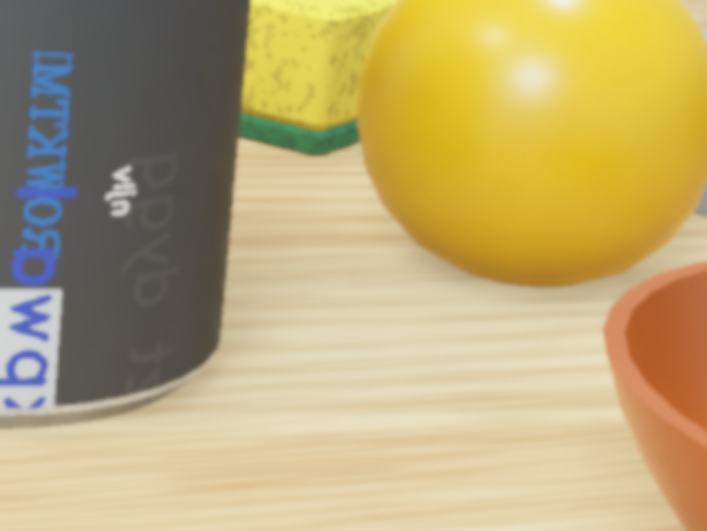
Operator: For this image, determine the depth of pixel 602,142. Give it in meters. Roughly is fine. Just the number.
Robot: 0.37
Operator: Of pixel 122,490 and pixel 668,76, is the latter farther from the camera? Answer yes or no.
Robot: yes
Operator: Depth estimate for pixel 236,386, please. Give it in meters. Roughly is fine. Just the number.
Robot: 0.34
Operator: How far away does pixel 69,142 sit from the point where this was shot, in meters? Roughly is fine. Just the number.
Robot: 0.30
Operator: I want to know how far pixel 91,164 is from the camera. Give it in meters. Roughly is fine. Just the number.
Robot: 0.30
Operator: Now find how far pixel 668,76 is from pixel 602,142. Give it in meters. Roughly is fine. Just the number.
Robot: 0.02
